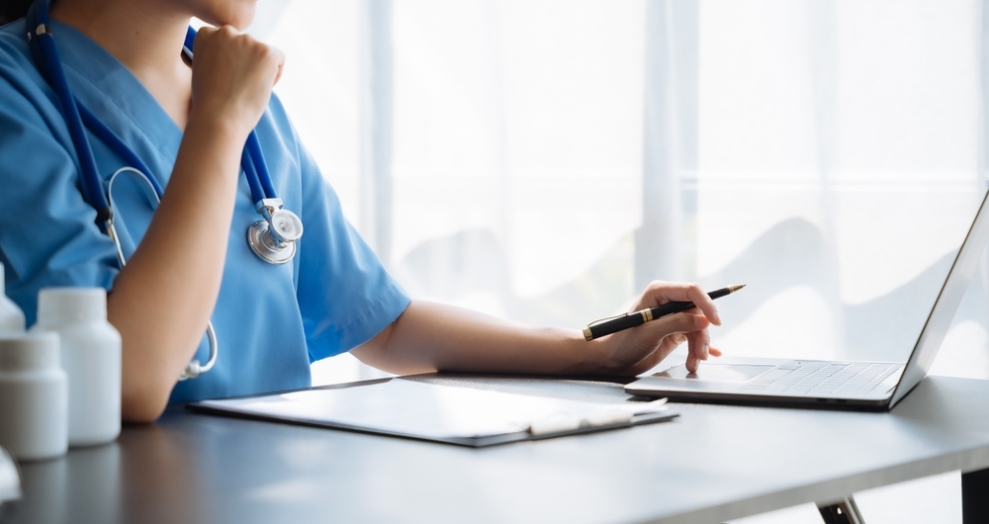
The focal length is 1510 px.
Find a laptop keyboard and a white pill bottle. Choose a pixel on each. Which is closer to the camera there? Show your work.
Laptop keyboard: pixel (821, 378), depth ≈ 112.6 cm
White pill bottle: pixel (86, 361), depth ≈ 86.8 cm
Compare the depths: 86.8 < 112.6
Closer to the camera: white pill bottle
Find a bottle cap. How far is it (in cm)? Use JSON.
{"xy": [71, 305], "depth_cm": 86.3}
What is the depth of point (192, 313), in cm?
101.3
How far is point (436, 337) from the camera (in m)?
1.29
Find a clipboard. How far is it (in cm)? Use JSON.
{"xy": [439, 413], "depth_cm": 97.3}
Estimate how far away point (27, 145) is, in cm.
104.9
